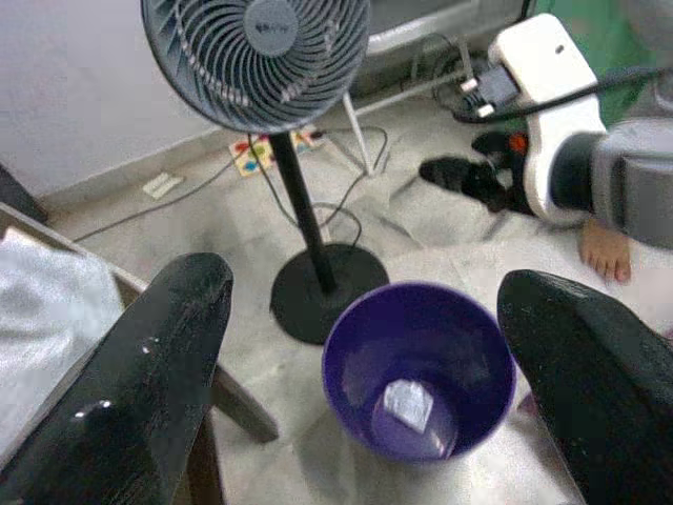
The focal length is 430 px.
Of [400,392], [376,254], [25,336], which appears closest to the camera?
[25,336]

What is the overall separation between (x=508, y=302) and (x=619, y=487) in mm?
44

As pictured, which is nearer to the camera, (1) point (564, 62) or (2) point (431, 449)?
(1) point (564, 62)

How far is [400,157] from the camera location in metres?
1.269

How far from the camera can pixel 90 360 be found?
0.061m

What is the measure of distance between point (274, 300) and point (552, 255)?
2.215ft

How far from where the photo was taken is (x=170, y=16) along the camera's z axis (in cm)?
44.2

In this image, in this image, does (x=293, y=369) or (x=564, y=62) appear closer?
(x=564, y=62)

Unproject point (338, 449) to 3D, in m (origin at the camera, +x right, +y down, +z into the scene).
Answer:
(-0.002, 0.377, 0.815)

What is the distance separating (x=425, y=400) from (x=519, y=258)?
43.1cm

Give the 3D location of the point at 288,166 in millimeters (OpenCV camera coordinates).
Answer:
(-87, -148, 732)

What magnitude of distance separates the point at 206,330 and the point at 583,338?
69 millimetres

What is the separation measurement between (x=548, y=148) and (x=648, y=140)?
0.047 meters

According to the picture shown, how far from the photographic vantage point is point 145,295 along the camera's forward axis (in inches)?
2.99

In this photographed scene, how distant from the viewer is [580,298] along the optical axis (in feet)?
0.253

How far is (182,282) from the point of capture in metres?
0.081

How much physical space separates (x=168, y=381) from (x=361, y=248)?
39.46 inches

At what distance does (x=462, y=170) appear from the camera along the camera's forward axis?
0.971 ft

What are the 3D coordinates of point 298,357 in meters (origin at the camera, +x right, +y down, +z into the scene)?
(-0.090, 0.228, 0.933)

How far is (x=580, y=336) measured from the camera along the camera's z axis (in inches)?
2.84

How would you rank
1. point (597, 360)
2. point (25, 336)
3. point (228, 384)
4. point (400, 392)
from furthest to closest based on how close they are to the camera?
1. point (400, 392)
2. point (228, 384)
3. point (25, 336)
4. point (597, 360)

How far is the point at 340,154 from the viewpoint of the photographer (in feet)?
4.278
